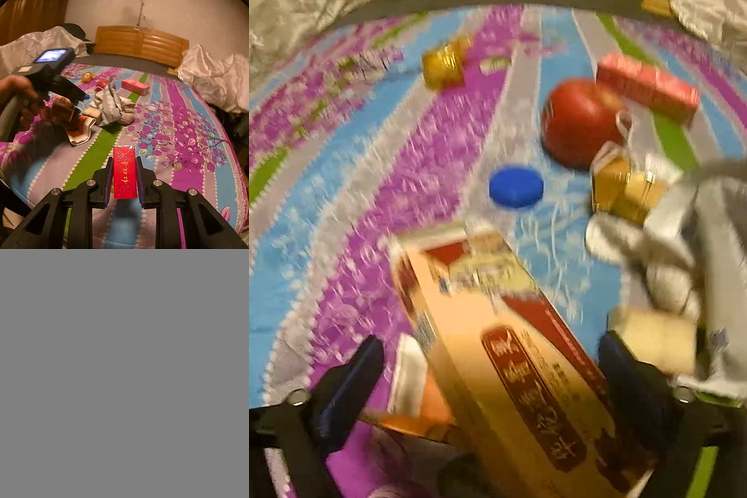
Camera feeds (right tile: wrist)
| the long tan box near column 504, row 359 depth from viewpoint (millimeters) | 102 |
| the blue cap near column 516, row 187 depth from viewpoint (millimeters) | 194 |
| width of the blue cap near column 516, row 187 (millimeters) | 40 |
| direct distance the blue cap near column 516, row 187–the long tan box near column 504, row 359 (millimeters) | 130 |
